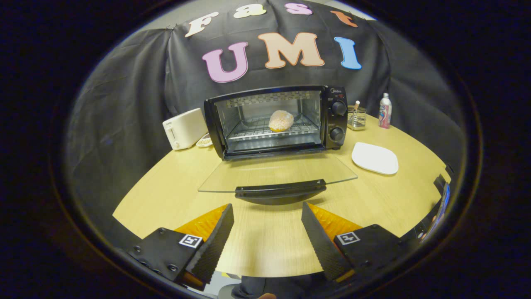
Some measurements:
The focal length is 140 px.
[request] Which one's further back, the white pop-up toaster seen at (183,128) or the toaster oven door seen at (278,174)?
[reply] white pop-up toaster
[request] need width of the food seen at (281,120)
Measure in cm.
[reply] 5.8
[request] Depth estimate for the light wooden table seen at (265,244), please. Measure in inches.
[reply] 6.1
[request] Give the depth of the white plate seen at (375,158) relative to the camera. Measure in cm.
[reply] 28.3
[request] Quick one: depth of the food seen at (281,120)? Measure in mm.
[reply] 316
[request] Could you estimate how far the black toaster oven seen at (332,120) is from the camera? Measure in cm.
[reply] 29.1
